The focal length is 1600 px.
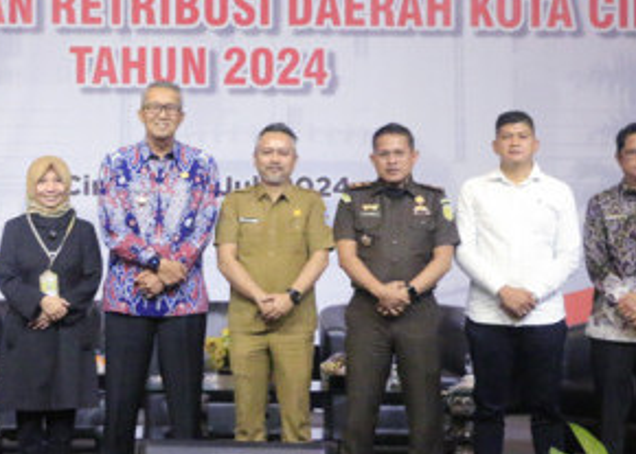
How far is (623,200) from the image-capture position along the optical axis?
5078 mm

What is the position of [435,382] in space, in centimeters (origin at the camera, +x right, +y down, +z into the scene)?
(36, 48, 499)

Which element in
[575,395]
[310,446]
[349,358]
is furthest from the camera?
[575,395]

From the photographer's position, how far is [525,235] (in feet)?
16.4

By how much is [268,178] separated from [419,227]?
491mm

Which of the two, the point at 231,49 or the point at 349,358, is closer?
the point at 349,358

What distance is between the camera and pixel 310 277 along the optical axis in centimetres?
494

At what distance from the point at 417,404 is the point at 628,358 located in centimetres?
66

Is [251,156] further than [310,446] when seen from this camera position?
Yes

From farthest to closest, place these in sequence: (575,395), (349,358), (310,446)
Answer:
(575,395)
(349,358)
(310,446)

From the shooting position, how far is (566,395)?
20.4 feet

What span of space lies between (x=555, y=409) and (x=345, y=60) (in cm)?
241

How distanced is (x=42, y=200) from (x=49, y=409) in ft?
2.11

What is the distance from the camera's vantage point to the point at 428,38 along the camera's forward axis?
7.02m

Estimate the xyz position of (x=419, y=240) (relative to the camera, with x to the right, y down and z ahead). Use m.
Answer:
(0.31, 0.04, 4.99)

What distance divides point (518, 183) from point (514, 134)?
0.51 ft

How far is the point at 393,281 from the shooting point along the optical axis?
16.3 feet

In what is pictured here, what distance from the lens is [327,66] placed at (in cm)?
696

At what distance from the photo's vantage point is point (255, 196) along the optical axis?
5.06m

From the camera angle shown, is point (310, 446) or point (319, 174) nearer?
point (310, 446)

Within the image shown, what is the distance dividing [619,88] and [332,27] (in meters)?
1.28

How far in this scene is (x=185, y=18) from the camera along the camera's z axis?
6910 millimetres

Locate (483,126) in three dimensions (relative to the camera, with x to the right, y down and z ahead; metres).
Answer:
(0.72, -0.44, 7.03)
